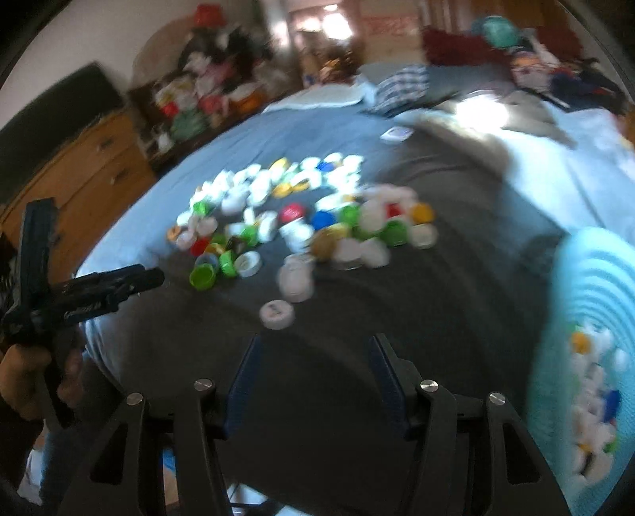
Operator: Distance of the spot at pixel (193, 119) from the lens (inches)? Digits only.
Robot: 46.0
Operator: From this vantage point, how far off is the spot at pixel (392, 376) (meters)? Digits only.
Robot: 0.081
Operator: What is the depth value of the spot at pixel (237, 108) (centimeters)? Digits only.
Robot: 131.8
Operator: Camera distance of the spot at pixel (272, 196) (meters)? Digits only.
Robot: 0.394
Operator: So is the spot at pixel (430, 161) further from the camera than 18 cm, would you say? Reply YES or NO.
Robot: YES
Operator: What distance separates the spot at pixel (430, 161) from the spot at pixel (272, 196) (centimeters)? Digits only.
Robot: 32.3
